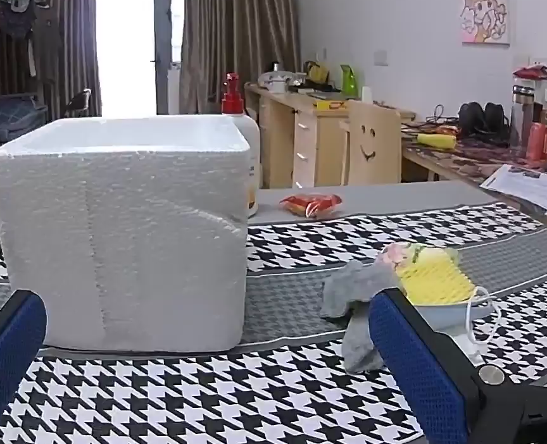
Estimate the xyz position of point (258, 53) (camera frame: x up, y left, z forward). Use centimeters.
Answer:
(161.7, 10.8, 351.8)

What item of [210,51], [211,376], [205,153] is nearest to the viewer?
[205,153]

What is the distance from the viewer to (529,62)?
1098 millimetres

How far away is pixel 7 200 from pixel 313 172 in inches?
68.29

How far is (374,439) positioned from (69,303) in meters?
0.233

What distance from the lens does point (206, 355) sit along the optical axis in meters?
0.292

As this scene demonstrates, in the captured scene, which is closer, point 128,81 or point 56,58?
point 56,58

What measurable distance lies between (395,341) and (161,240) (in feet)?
0.599

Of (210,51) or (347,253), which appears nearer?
(347,253)

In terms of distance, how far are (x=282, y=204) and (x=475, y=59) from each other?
1.326m

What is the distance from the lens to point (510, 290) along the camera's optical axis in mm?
382

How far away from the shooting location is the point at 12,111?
2680 mm

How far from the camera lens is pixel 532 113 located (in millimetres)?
994

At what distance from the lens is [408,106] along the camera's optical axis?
1942mm

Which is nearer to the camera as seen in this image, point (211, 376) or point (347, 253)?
point (211, 376)

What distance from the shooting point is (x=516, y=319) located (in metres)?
0.333

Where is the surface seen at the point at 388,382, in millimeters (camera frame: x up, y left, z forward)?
(-122, -90, 271)

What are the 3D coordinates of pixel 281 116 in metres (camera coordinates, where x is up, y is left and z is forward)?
(0.712, -0.064, 2.595)

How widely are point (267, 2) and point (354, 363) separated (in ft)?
12.410

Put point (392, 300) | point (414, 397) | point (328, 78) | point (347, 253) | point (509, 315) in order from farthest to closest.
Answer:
point (328, 78), point (347, 253), point (509, 315), point (392, 300), point (414, 397)

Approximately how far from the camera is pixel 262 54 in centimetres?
353.2

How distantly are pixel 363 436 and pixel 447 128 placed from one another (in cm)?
130.1

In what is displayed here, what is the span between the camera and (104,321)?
26.5 centimetres
